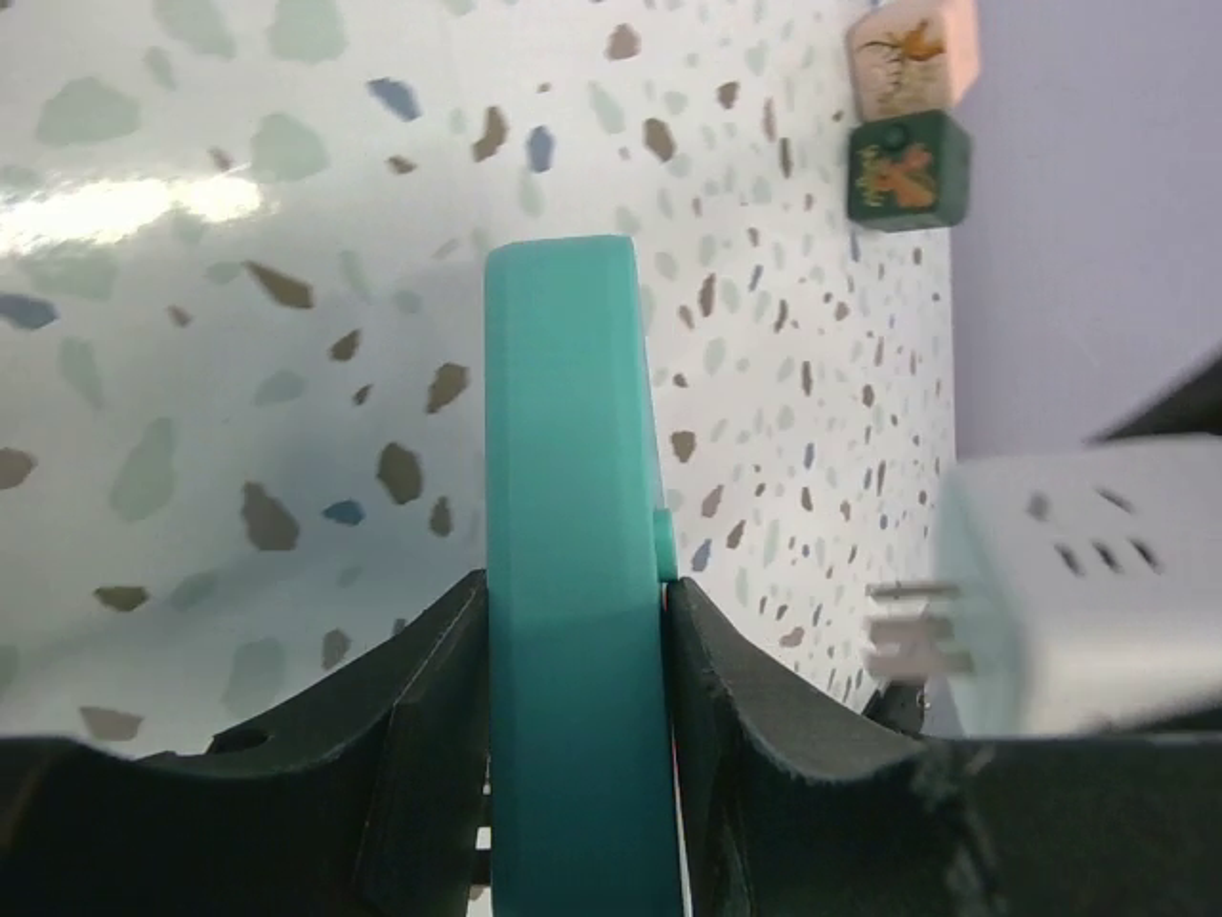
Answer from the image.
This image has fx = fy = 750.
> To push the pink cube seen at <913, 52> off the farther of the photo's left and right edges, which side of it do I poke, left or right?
right
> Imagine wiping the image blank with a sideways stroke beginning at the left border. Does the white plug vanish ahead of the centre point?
no
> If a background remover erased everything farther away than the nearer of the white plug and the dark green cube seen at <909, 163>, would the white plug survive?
yes
